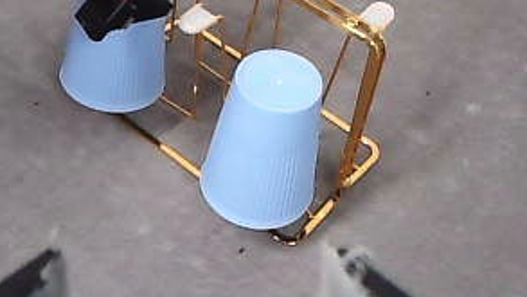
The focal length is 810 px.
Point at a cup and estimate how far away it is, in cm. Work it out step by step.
Location: (258, 173)
Endpoints: (242, 226), (299, 55)
Span in pixels = sqrt((299 - 242)^2 + (226 - 55)^2) = 180 px
Real span ≈ 12.6 cm
Distance = focal length * real span / span in pixels = 810 * 12.6 / 180 = 56.7 cm
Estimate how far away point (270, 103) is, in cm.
49.2
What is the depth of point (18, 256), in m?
0.574
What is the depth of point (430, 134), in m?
0.676
